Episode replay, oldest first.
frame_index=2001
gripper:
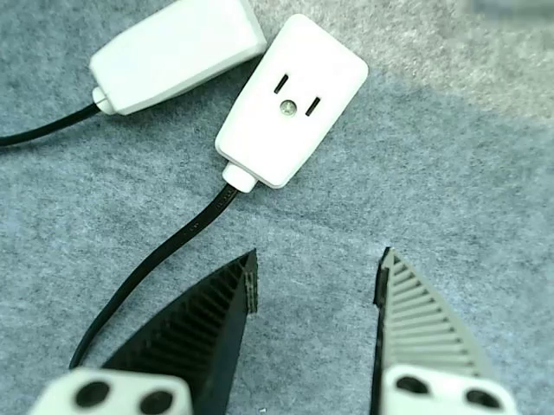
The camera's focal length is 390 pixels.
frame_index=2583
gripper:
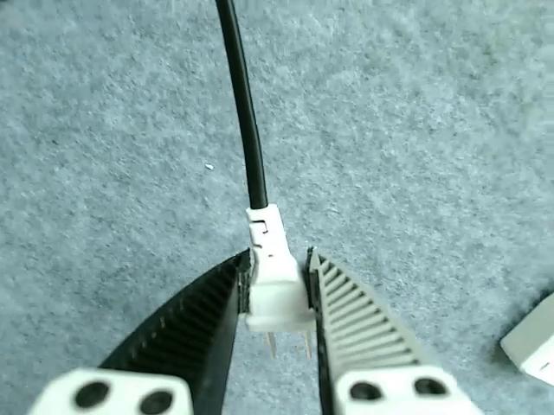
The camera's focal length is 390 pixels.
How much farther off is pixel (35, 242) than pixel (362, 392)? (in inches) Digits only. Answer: 4.4
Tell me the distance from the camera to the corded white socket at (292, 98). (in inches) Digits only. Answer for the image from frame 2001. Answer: 5.0
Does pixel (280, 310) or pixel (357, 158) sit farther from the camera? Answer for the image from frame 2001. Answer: pixel (280, 310)
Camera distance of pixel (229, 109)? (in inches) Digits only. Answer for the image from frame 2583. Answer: 6.8
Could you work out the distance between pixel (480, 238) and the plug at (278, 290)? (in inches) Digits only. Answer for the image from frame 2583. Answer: 4.8
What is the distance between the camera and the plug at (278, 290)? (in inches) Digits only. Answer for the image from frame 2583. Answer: 4.9
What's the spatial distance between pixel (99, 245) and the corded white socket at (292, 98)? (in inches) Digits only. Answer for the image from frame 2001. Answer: 4.2
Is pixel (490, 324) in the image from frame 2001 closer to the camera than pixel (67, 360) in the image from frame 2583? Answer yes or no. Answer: yes
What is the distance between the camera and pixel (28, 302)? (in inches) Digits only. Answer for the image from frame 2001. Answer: 7.2
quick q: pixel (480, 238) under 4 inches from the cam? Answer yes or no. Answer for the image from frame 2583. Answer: no
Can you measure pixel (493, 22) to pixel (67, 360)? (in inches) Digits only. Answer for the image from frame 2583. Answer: 10.4
